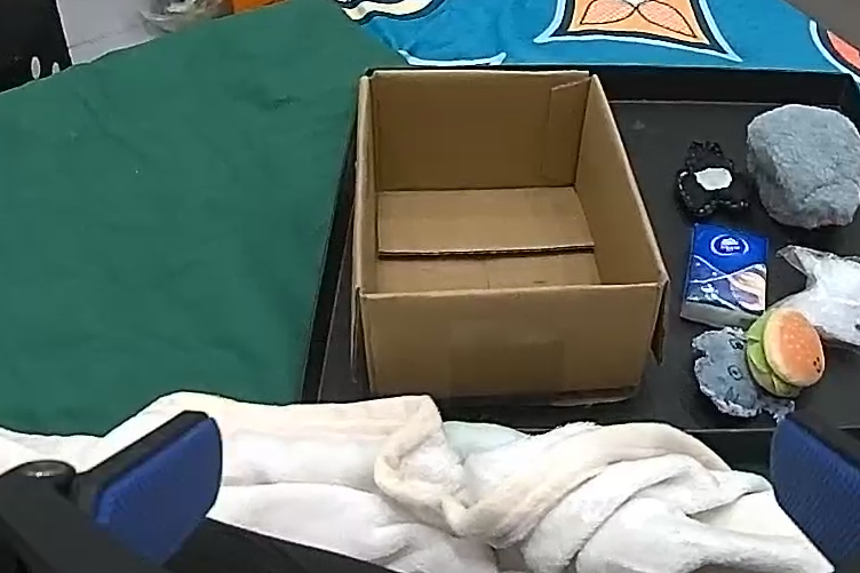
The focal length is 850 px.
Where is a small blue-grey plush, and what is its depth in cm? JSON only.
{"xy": [806, 156], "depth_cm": 53.7}
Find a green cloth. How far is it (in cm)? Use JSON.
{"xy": [88, 243], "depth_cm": 54.9}
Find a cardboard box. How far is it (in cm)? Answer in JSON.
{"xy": [488, 295], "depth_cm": 38.5}
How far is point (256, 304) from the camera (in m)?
0.516
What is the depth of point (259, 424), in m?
0.389
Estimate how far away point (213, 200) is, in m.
0.586
